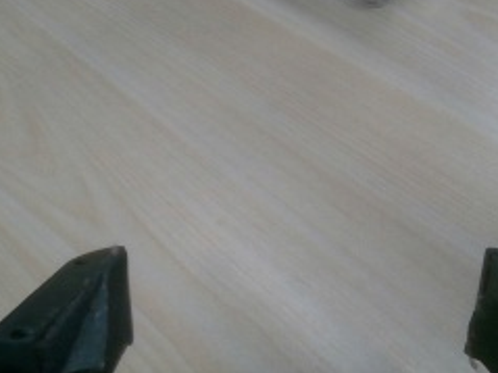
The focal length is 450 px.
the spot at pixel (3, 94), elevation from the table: 0.0 centimeters
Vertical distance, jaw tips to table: 3.7 centimeters
